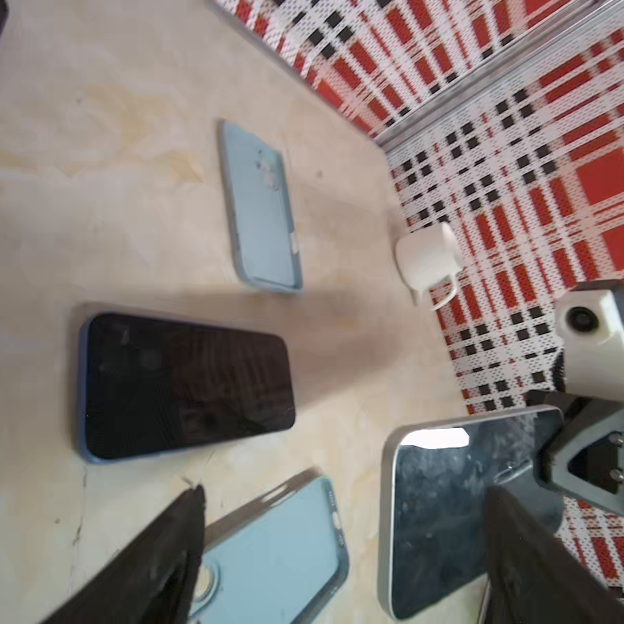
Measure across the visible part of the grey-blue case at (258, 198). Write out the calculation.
Actual span: about 15.6 cm
Edge pixels: (250, 133), (271, 290)
Apparent span = sqrt((271 - 250)^2 + (290 - 133)^2) = 158 px
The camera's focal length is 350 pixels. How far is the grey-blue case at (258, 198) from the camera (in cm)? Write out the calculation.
Distance = focal length * actual span / apparent span = 350 * 15.6 / 158 = 34.6 cm
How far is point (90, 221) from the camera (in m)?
0.20
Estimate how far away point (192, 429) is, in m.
0.20
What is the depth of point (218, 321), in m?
0.25
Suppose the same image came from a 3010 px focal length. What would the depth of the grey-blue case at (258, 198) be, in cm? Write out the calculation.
Distance = focal length * actual span / apparent span = 3010 * 15.6 / 158 = 297.2 cm
